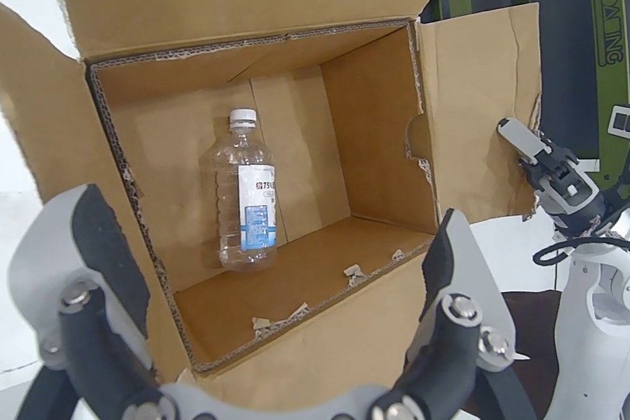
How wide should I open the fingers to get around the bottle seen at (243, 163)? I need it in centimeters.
Around 7.0cm across.
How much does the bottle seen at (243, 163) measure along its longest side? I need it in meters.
Best guess, 0.187m.
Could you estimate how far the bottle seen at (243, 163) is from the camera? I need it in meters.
Looks like 0.375m.
